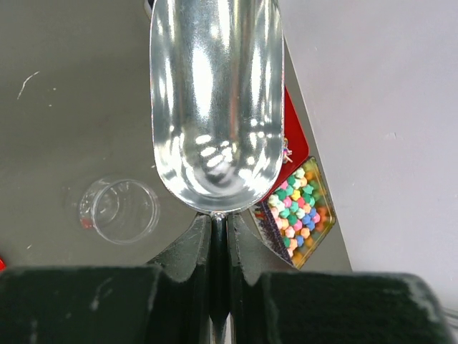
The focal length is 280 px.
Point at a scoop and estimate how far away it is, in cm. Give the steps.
Pixel: (215, 99)
Endpoints: (152, 107), (283, 107)
Size in the image = 283 - 152 = 131 px
Actual size: about 5.7 cm
Depth = focal length * actual size / size in the image = 280 * 5.7 / 131 = 12.2 cm
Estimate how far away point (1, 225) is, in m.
0.303
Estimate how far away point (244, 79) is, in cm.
11.9
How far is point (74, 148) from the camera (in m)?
0.351
